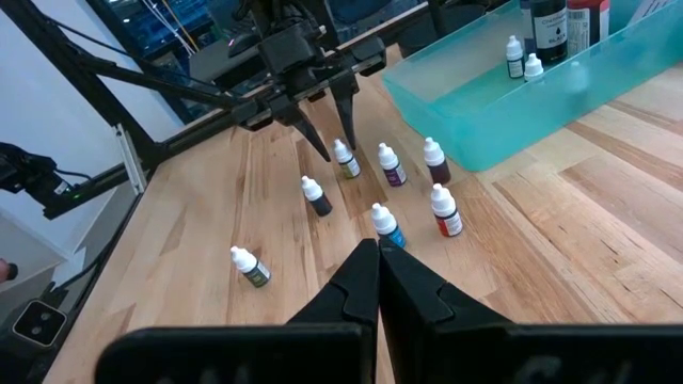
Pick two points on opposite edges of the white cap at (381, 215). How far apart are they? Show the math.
True size: about 2.6 cm
Endpoints: (375, 204), (390, 233)
Size in the image = sqrt((390 - 375)^2 + (233 - 204)^2) = 33 px
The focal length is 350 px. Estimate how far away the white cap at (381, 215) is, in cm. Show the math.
Distance from the camera = focal length * true size / size in the image = 350 * 2.6 / 33 = 27.6 cm
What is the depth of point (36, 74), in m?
2.412
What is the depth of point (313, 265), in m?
0.325
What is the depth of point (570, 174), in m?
0.281
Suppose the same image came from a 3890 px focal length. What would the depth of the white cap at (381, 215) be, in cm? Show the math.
Distance from the camera = focal length * true size / size in the image = 3890 * 2.6 / 33 = 306.5 cm
